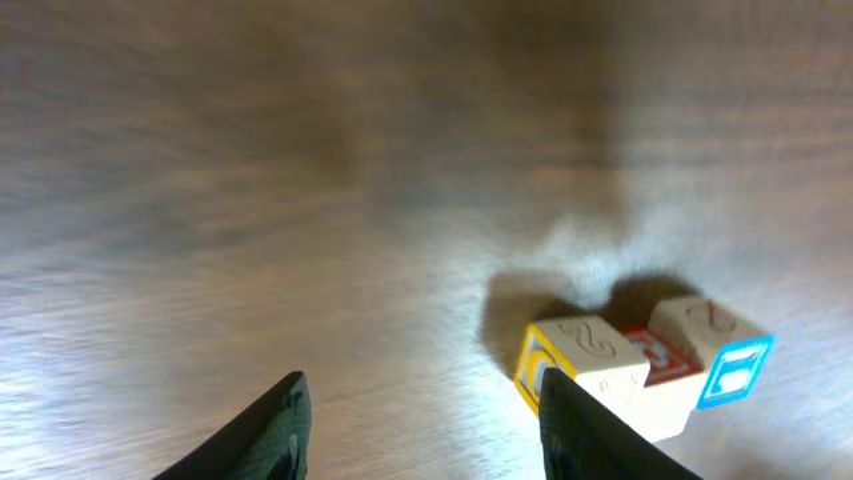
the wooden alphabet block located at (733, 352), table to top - 31 millimetres
